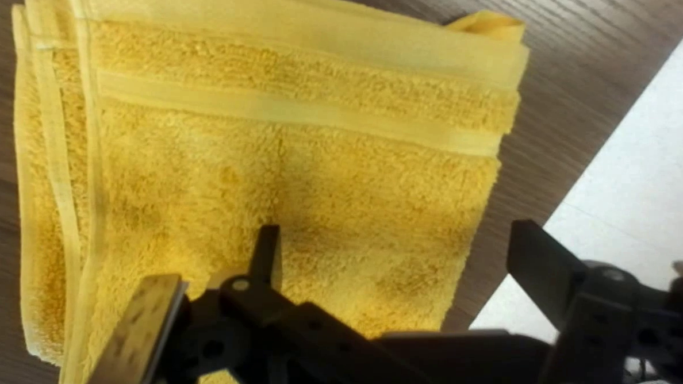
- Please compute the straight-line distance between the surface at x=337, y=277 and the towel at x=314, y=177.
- Around 4.1 centimeters.
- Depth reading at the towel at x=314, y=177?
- Maybe 15.3 centimeters.
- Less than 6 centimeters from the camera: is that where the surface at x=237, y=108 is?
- No.
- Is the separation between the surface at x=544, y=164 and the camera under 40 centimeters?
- Yes.
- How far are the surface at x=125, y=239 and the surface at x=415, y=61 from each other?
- It's about 12.4 centimeters.
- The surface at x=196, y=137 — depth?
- It's 14.7 centimeters away.
